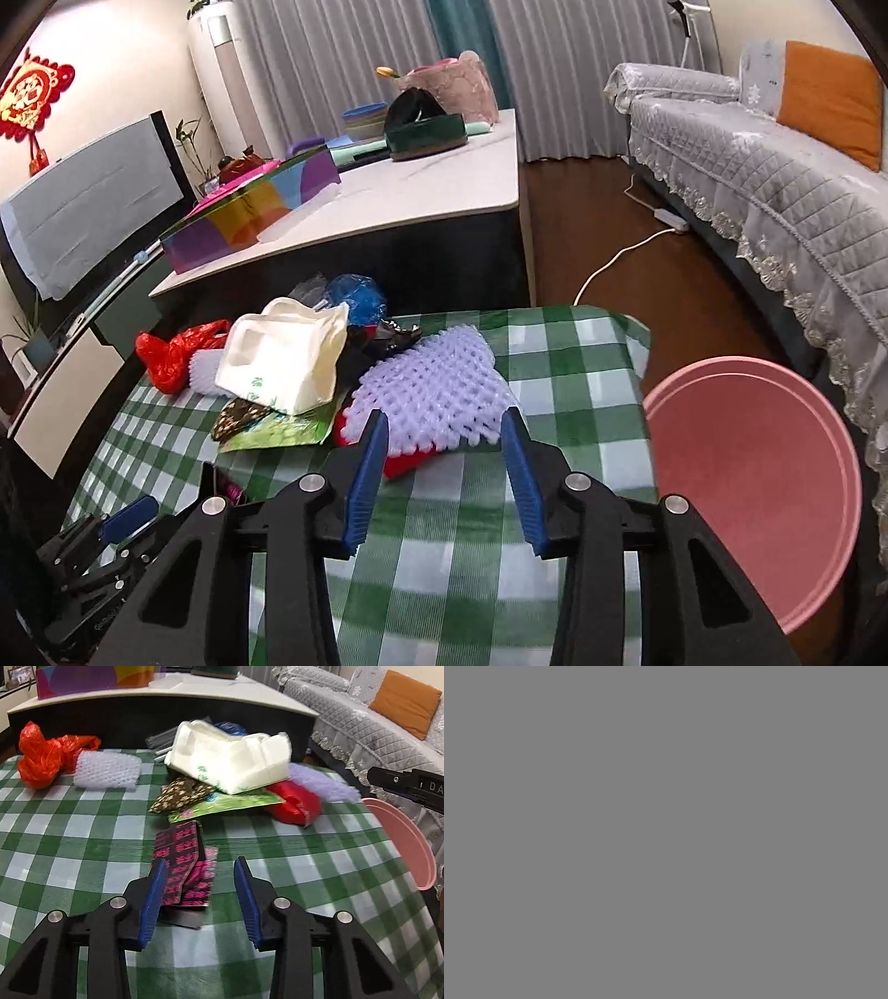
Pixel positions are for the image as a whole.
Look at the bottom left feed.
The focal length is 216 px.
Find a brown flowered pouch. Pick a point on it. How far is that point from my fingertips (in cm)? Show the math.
Where the fingertips would meet: at (201, 864), depth ≈ 13.1 cm
Brown flowered pouch: at (180, 793), depth ≈ 20.9 cm
Ahead = object depth − fingertip depth = 20.9 − 13.1 = 7.8 cm
Right of the fingertips ≈ -2.0 cm
Down from the fingertips ≈ -4.9 cm
Total distance = √(ahead² + right² + down²) = √(7.8² + (-2.0)² + (-4.9)²) = 9.4 cm
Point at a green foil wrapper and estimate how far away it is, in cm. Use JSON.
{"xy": [229, 804], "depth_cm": 20.9}
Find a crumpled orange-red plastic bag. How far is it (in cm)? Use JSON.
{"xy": [43, 758], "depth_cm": 21.5}
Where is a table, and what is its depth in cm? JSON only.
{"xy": [26, 860], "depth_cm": 15.9}
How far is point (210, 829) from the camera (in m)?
0.22
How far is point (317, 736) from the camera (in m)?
1.05
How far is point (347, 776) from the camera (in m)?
0.82
